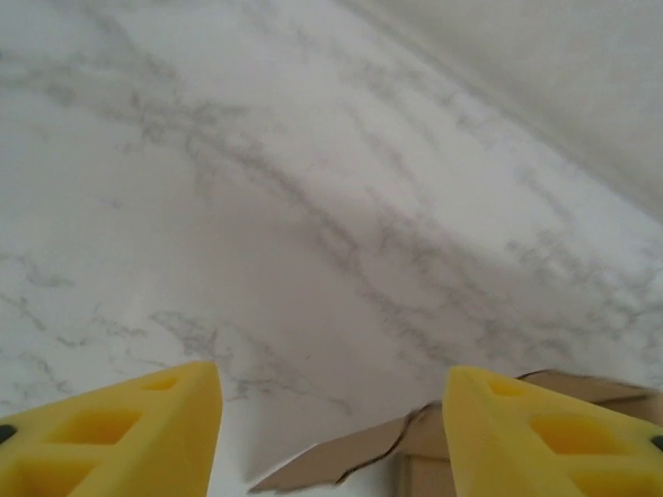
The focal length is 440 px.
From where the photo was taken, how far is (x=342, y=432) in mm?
266

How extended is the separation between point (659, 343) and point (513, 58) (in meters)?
0.350

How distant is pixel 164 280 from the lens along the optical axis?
9.67 inches

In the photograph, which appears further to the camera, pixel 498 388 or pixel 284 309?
pixel 284 309

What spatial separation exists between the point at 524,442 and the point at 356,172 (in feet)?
0.973

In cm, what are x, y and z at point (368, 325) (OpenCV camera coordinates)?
(2.5, 5.2, 30.3)

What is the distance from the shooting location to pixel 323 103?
1.165 feet

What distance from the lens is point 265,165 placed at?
1.005ft

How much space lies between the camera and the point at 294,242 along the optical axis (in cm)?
29.7

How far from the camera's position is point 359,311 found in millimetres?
303

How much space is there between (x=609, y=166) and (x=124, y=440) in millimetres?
648

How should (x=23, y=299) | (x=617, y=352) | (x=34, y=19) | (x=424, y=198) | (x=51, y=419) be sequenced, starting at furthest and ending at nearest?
(x=617, y=352), (x=424, y=198), (x=34, y=19), (x=23, y=299), (x=51, y=419)

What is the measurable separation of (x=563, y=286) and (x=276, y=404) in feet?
1.040

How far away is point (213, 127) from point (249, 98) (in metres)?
0.042

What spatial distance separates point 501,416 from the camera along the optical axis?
70 mm

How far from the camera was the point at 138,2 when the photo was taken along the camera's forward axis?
0.988 ft

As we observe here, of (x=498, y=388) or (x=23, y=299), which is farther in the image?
(x=23, y=299)

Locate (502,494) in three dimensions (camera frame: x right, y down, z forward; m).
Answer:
(0.026, 0.037, 0.066)

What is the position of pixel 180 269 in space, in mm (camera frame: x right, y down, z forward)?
(-86, 12, 252)

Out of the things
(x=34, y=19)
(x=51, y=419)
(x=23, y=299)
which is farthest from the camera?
(x=34, y=19)

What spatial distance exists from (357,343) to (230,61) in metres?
0.223

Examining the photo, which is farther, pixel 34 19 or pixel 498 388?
pixel 34 19

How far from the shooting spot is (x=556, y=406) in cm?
7.3
